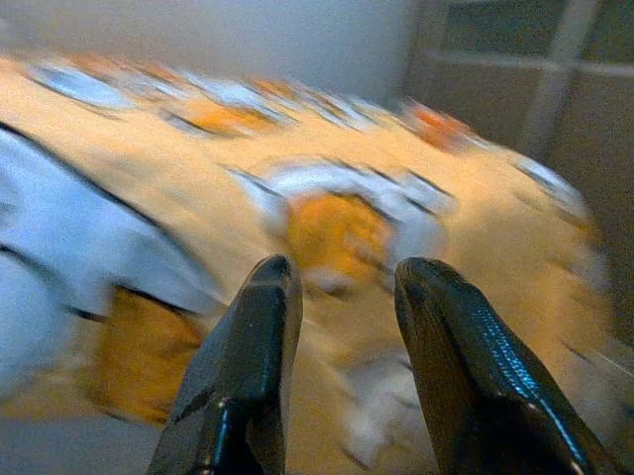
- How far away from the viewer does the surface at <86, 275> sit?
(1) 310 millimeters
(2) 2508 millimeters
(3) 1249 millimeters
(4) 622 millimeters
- 1
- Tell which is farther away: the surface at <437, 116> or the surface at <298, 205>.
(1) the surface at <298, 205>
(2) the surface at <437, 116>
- 2
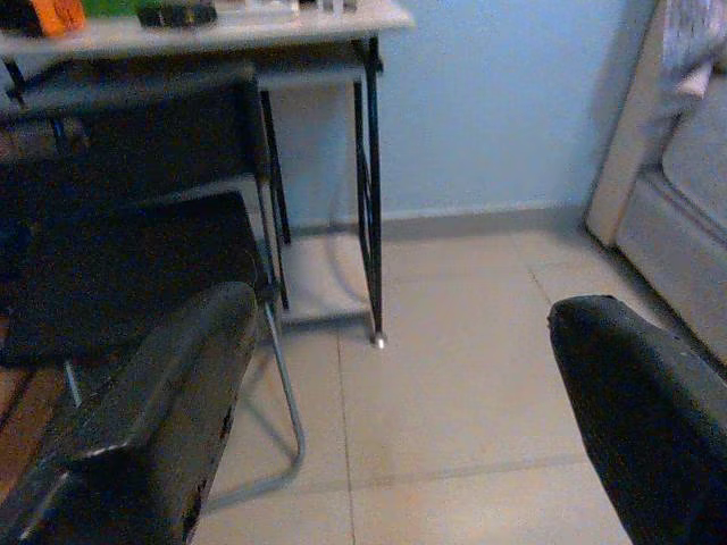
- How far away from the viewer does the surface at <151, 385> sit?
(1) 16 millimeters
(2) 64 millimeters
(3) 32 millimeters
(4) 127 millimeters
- 2
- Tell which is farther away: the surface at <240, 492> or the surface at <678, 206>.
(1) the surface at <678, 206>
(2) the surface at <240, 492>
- 1
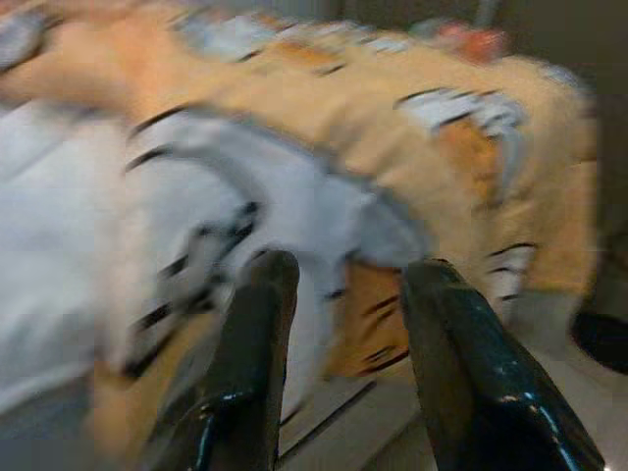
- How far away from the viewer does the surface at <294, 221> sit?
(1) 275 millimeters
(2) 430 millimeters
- 1
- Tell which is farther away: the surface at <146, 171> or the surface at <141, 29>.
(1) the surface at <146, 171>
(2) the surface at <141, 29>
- 2
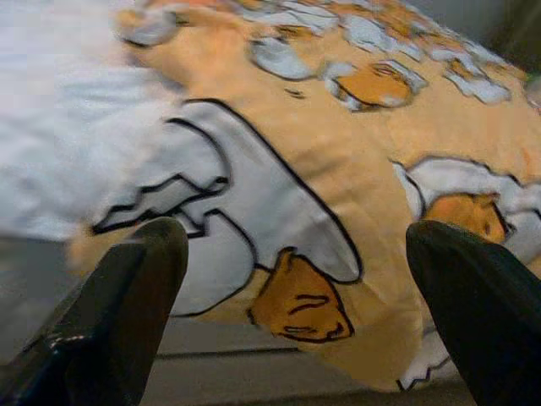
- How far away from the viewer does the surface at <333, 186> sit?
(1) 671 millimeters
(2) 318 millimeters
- 2
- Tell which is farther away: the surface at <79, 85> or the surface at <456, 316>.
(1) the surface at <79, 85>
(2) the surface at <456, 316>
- 1
